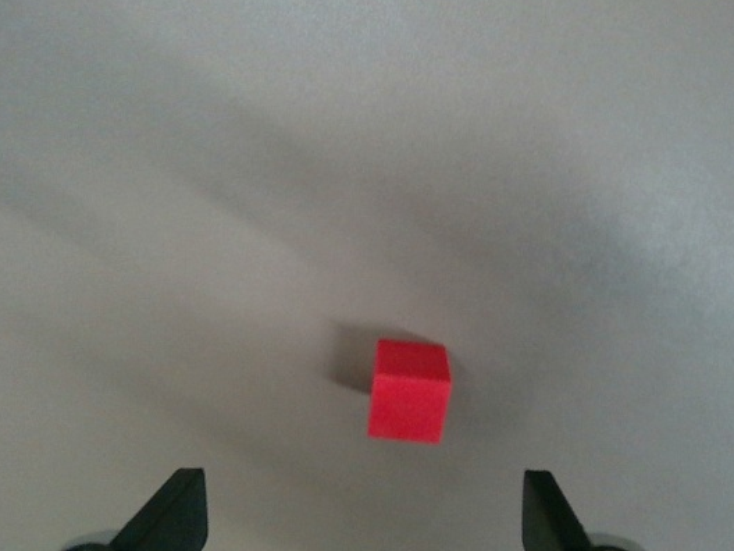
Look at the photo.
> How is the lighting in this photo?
The lighting is dim and uneven, with soft shadows across the surface.
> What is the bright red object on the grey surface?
It is a plain red cube.
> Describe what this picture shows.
A red cube sits on a plain grey surface, with two dark gripper fingers visible at the bottom edge of the view.
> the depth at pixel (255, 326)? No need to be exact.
0.26 m
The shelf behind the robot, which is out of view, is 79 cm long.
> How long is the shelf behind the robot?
79 cm
